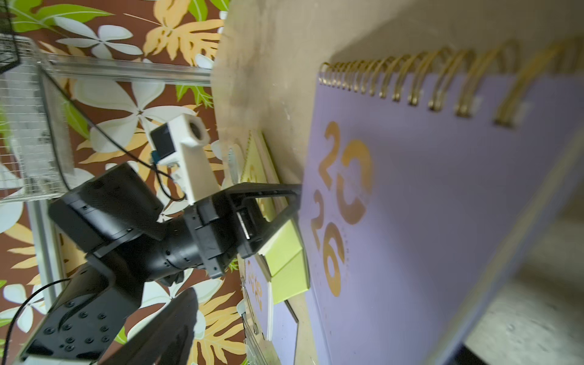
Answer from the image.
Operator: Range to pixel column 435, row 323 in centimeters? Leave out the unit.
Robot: 10.0
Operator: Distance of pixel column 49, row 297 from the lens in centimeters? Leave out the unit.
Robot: 45.8
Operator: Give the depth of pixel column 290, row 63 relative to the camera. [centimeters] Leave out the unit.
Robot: 21.1
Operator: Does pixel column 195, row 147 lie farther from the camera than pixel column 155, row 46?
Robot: No
